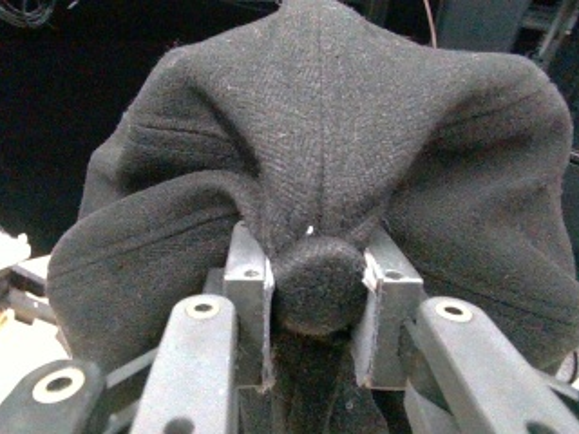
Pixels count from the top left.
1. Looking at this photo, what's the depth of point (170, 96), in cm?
About 9.1 cm
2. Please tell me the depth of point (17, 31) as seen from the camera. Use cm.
About 86.5 cm
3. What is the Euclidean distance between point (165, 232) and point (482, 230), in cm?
About 7.5 cm
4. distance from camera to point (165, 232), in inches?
About 3.7 in
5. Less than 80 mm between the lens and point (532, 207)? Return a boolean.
False
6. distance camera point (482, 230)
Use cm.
About 9.5 cm
